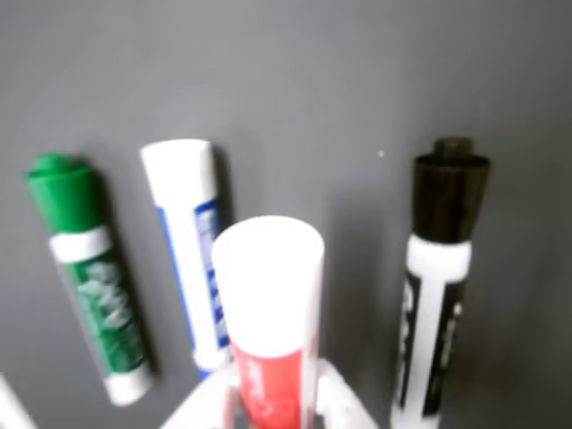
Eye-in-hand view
What distance is the black marker @ (442, 269) from the camera at? Measure in centimetres. Format: JSON
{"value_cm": 8.8}
What distance is the point at (109, 392) from the camera at? Measure in centimetres. Format: JSON
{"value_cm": 18.4}
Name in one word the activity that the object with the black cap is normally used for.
Writing
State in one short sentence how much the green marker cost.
I can't tell the green marker's price from the photo.
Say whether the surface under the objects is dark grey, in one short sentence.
Yes, the surface is dark grey.
Find the distance between the green marker @ (90, 286) and the camera. Measure in centimetres. Format: JSON
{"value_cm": 12.3}
